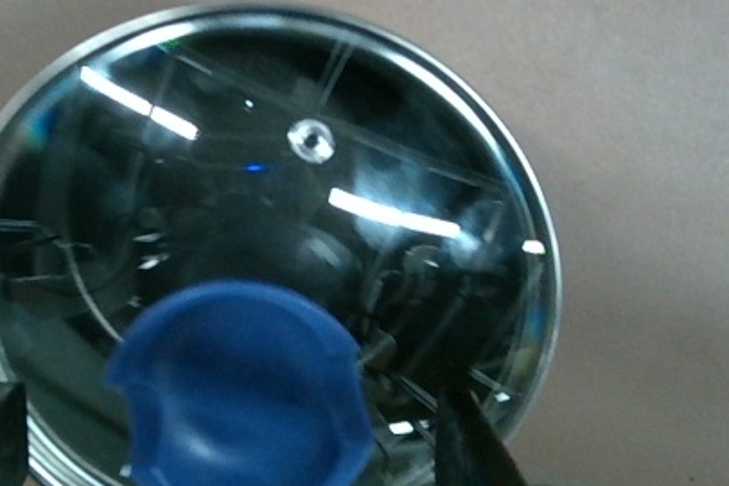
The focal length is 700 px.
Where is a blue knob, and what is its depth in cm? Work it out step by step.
Position in the image: (245, 400)
Opposite edges: (130, 432), (360, 375)
Size in the image = sqrt((360 - 130)^2 + (432 - 375)^2) = 237 px
Actual size ≈ 5.2 cm
Distance = focal length * actual size / size in the image = 700 * 5.2 / 237 = 15.4 cm
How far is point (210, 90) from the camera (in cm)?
18.7
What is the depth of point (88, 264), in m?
0.198
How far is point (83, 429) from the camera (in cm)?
20.8
